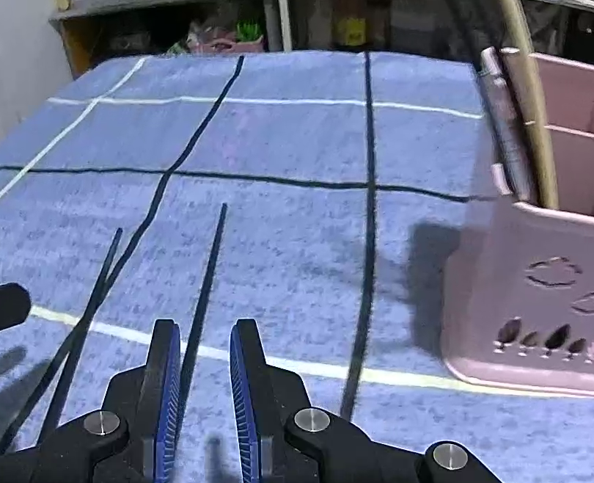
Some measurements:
Checking the surface at (400, 269) against the surface at (506, 478), the one with less depth is the surface at (506, 478).
In this photo, of the surface at (221, 477) and the surface at (191, 249), the one closer to the camera is the surface at (221, 477).
The depth of the surface at (94, 307) is 25.8 cm.
The distance between the camera and the surface at (340, 320) comes out to 25.0 cm.
